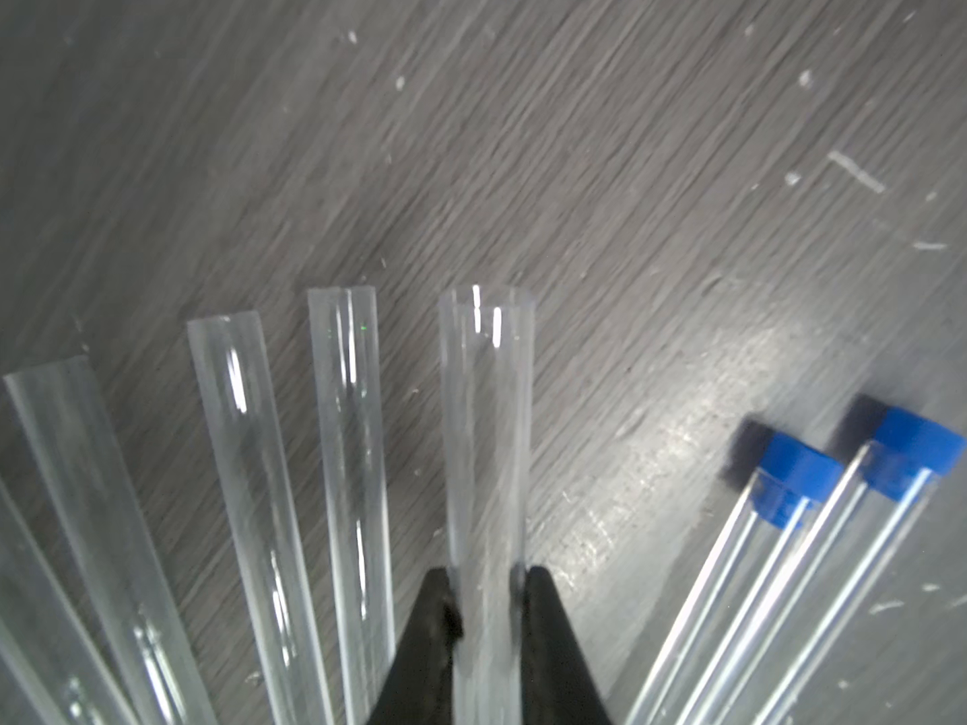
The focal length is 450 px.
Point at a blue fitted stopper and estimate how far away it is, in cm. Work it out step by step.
Pixel: (801, 474)
Opposite edges: (770, 522), (810, 448)
Size in the image = sqrt((810 - 770)**2 + (522 - 448)**2) = 84 px
Real size ~ 2.1 cm
Distance from the camera = focal length * real size / size in the image = 450 * 2.1 / 84 = 11.2 cm
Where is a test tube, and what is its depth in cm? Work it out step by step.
Pixel: (226, 339)
Opposite edges: (234, 544), (298, 532)
Size in the image = sqrt((298 - 234)**2 + (544 - 532)**2) = 65 px
Real size ~ 1.8 cm
Distance from the camera = focal length * real size / size in the image = 450 * 1.8 / 65 = 12.5 cm
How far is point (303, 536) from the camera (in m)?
0.124
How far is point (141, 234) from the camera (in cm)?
11.2
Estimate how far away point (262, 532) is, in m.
0.124
